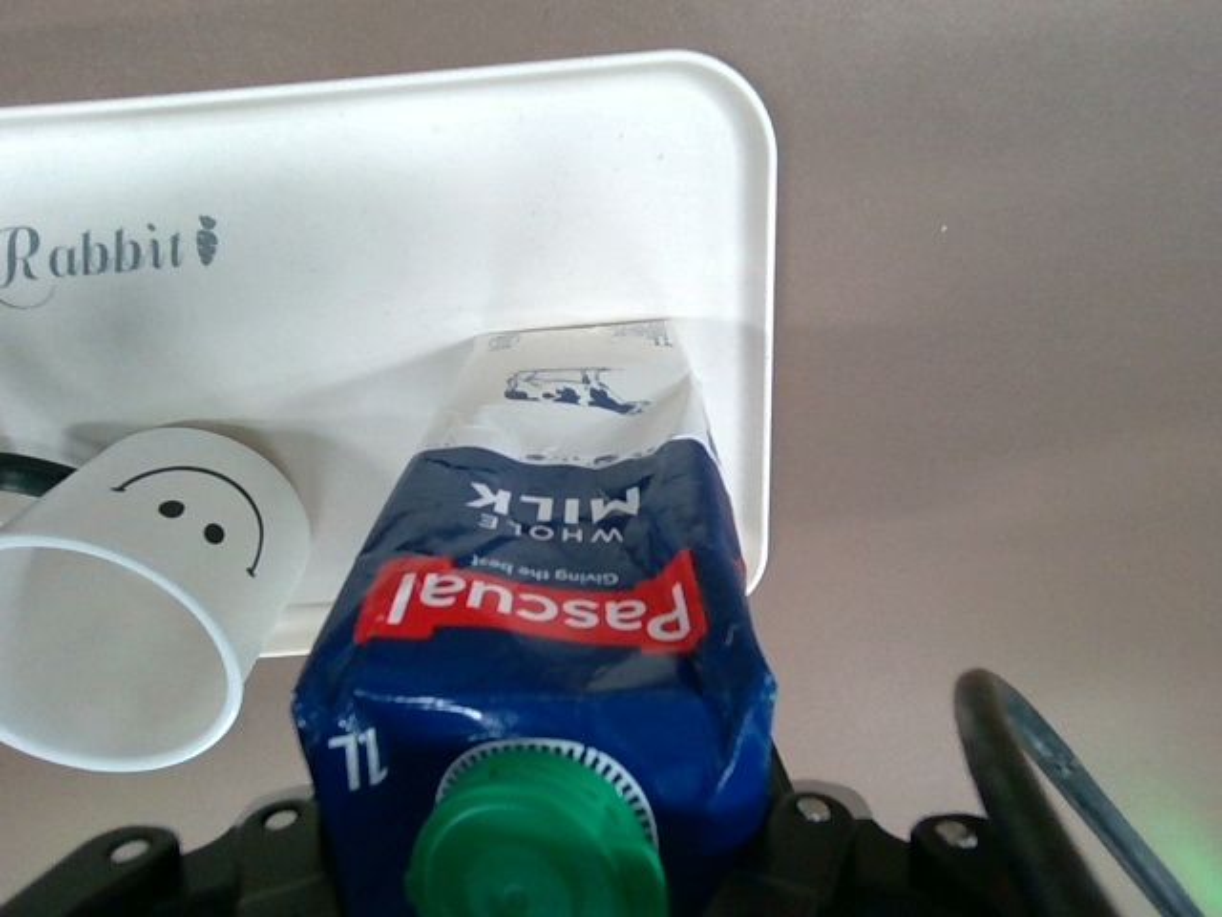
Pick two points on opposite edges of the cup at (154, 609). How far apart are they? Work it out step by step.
Real span ≈ 11.8 cm
Opposite edges: (154, 430), (154, 767)
Apparent span = 767 - 430 = 337 px
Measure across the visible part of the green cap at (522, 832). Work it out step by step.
Real span ≈ 3.0 cm
Opposite edges: (421, 832), (646, 832)
Apparent span = 646 - 421 = 225 px
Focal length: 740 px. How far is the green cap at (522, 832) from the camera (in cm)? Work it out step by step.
Depth = focal length · real span / apparent span = 740 · 3.0 / 225 = 9.9 cm
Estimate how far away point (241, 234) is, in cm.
25.2
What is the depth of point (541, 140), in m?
0.241
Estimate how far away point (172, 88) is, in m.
0.234
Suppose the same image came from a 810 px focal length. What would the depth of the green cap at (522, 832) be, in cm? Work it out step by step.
Depth = focal length · real span / apparent span = 810 · 3.0 / 225 = 10.8 cm
